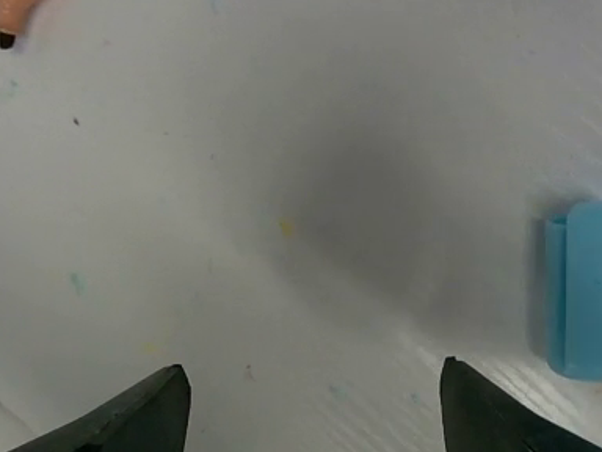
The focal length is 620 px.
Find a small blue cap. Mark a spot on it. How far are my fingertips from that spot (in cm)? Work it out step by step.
Where the fingertips would meet: at (313, 376), depth: about 14.9 cm
Small blue cap: at (599, 245), depth: about 14.0 cm
Ahead = object depth - fingertip depth = 14.0 - 14.9 = -0.9 cm
Right of the fingertips: about 6.5 cm
Down from the fingertips: about -3.1 cm
Distance = sqrt(ahead^2 + right^2 + down^2) = sqrt((-0.9)^2 + 6.5^2 + (-3.1)^2) = 7.3 cm
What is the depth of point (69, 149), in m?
0.199
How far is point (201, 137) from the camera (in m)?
0.180
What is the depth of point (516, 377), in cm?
16.8
